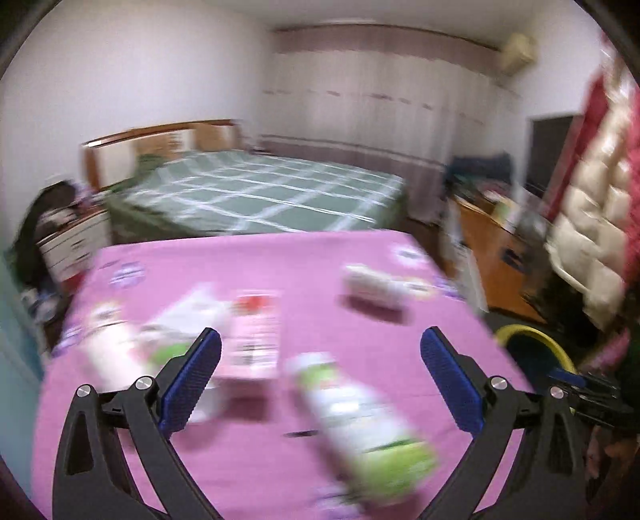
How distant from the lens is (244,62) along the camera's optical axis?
2.290 meters

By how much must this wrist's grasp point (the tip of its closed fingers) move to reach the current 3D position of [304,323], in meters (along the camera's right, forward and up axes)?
(-0.016, 0.166, -0.038)

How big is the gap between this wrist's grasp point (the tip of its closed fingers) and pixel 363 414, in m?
0.085

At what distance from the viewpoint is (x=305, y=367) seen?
20.1cm

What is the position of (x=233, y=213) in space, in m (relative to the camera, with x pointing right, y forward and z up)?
(-0.371, 1.034, 0.224)

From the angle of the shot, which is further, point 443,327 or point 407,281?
point 407,281

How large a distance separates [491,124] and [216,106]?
10.762ft

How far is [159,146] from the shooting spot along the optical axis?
171.3cm

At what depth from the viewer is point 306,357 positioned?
210mm

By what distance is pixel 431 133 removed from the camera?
2.385 m

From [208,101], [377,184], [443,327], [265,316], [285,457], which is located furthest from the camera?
[208,101]

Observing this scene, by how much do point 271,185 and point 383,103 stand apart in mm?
2040

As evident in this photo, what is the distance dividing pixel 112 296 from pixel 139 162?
1.928 m

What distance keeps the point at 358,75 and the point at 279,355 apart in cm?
329.2

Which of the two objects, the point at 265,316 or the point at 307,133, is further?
the point at 307,133

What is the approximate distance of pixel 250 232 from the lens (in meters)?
0.870

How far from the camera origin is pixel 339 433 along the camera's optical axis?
0.465ft

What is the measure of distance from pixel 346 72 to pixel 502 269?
115.73 inches

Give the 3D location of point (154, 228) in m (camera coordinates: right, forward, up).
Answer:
(-0.840, 1.055, 0.183)

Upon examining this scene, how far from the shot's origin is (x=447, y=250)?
166.2cm

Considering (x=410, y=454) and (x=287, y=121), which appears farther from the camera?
(x=287, y=121)

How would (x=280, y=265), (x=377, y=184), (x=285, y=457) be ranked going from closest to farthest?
(x=285, y=457) < (x=280, y=265) < (x=377, y=184)

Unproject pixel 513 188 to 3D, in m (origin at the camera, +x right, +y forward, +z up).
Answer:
(1.794, 1.646, 0.690)

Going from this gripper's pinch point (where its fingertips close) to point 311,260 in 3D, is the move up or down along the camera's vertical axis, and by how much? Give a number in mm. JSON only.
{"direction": "up", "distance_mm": 40}

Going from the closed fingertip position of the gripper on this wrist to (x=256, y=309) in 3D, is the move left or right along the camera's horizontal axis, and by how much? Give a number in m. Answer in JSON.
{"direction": "left", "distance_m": 0.065}

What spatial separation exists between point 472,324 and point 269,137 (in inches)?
140.81

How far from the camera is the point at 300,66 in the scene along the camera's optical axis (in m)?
2.546
